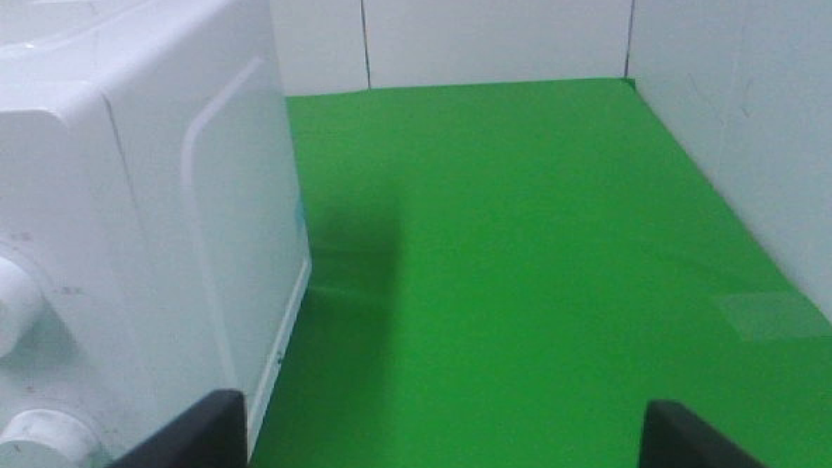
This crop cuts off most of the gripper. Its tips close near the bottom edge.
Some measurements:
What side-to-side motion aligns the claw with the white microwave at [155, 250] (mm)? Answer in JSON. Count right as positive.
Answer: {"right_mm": -117}
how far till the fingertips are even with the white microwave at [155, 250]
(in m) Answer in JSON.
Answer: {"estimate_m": 0.171}
